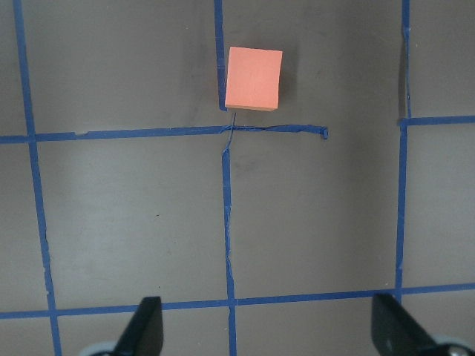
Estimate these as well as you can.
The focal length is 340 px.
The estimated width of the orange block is 57mm.
